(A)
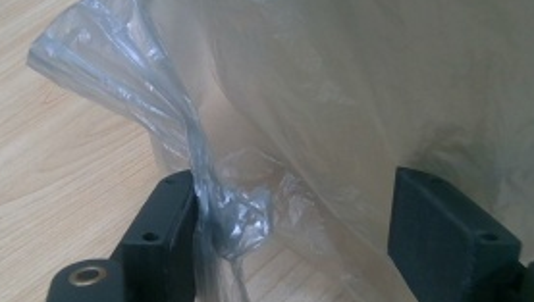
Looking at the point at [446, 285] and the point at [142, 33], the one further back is the point at [142, 33].
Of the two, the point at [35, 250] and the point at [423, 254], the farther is the point at [35, 250].
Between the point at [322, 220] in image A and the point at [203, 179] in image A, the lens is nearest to the point at [203, 179] in image A.
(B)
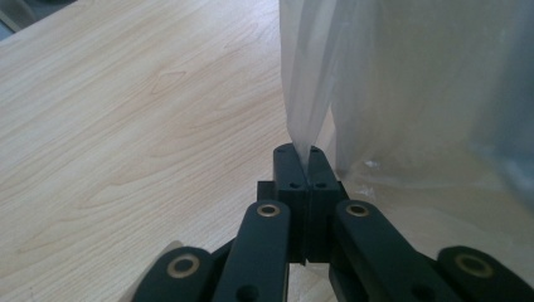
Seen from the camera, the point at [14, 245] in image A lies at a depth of 7.8 inches.
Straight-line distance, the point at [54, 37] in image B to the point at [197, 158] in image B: 8.6 inches.
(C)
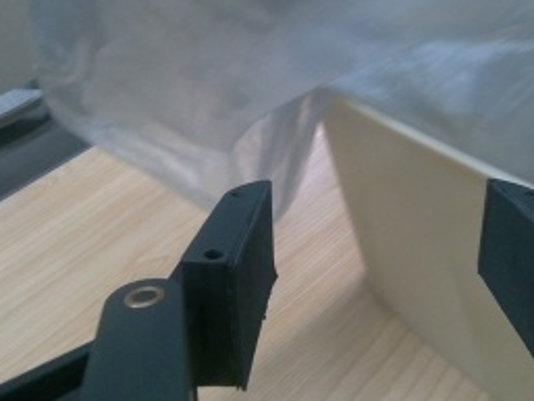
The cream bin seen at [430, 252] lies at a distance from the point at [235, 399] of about 5.1 inches.
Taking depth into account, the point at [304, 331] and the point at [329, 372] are 1.1 inches apart.
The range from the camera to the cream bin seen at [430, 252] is 7.0 inches.
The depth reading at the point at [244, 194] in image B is 6.2 inches.
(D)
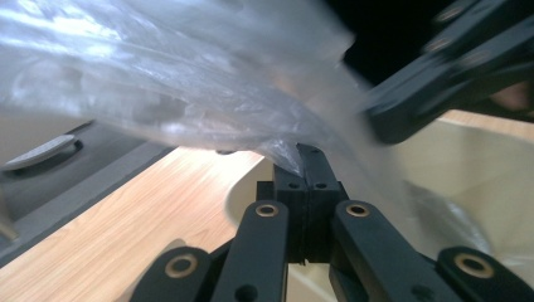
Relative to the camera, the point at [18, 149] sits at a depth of 44.6 inches.
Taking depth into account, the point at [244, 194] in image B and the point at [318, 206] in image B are 3.3 inches apart.
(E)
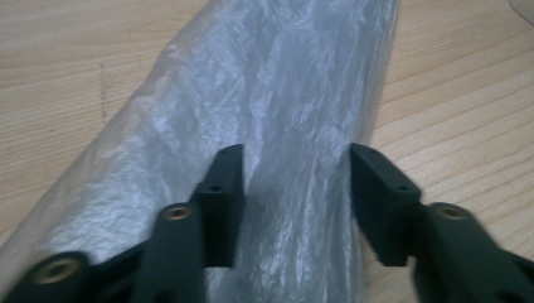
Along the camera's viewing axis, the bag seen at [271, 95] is 4.9 inches out.
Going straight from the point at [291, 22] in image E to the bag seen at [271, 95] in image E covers 2.4 inches.
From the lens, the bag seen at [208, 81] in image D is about 4.1 inches away.
